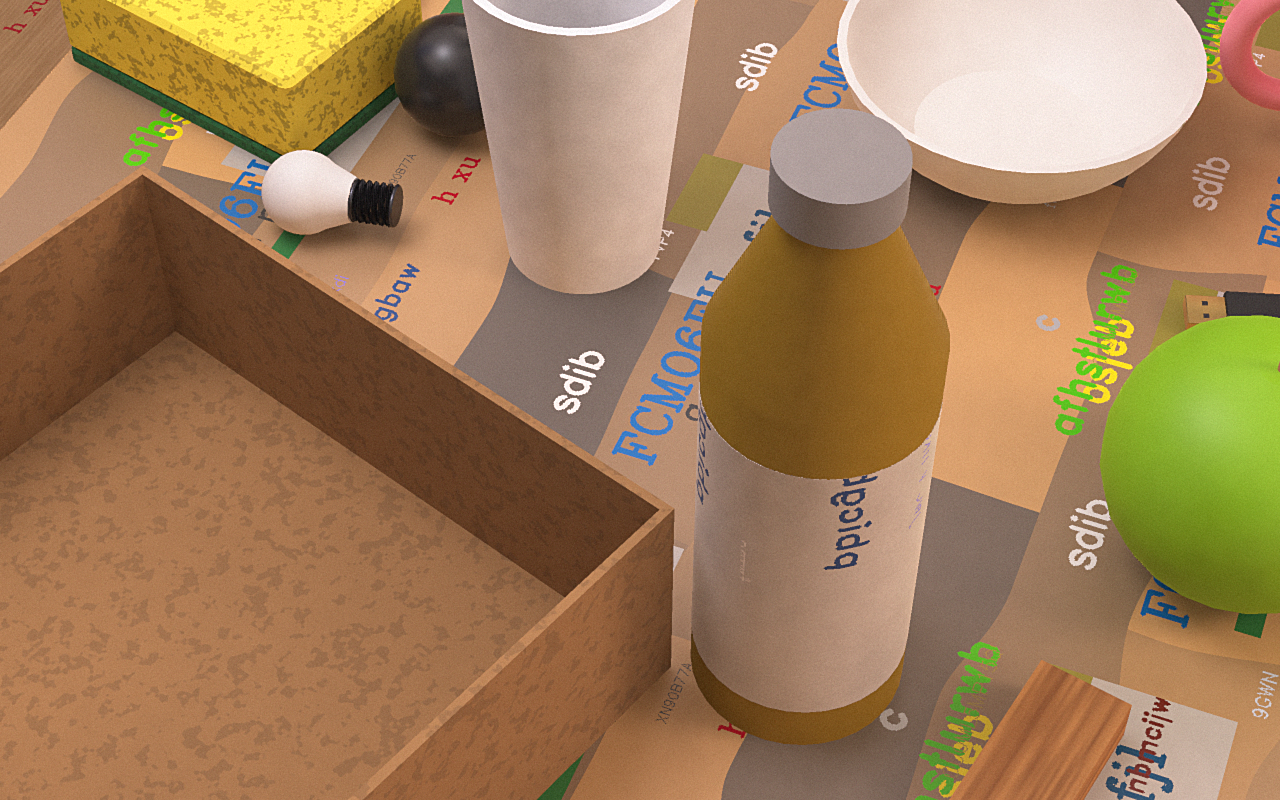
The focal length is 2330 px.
[request] Nearer to camera: the bottle at <816, 441>, or the ball at <439, 77>?
[reply] bottle
[request] From the bowl at <1025, 88>, how far is the ball at <439, 77>? Report lengths in inches. Just the number.
[reply] 7.7
[request] Camera-to-bowl at <1025, 88> range? Report lengths in inches. Just the number.
[reply] 30.5
[request] Find the depth of the bulb at <325, 195>. Report lengths in inches. Just the number.
[reply] 28.2
[request] Along the viewing direction, how far away is the point at <552, 109>? Report lengths in inches. Just the number.
[reply] 25.6
[request] The bottle at <816, 441> to the point at <70, 28>, how far? Report lengths in inches. Just the number.
[reply] 14.6
[request] So how far away from us is the point at <1245, 588> in this picture? Report lengths in inches. Just the number.
[reply] 23.6
[request] What's the depth to the point at <982, 341>? Report lengths in inches. Just the number.
[reply] 27.6
